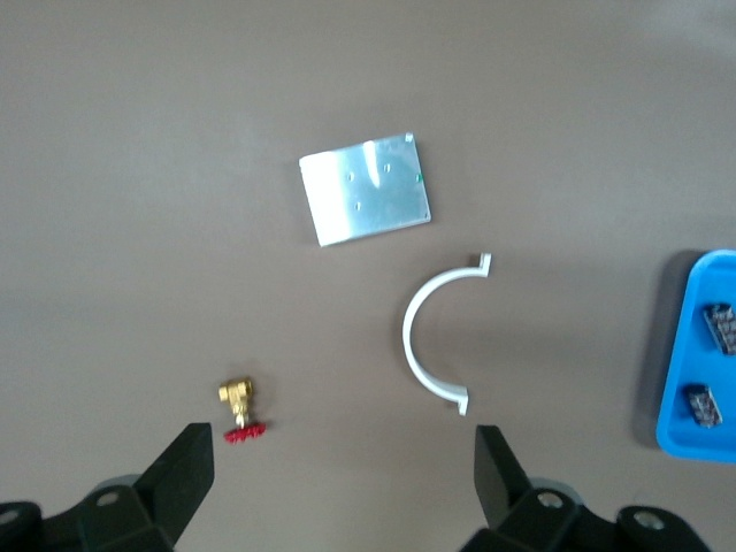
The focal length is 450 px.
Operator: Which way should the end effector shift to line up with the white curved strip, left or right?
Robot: right
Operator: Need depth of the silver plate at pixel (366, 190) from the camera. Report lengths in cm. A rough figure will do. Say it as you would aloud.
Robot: fifty centimetres
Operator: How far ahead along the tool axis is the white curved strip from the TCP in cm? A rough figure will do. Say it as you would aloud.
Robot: thirty-eight centimetres
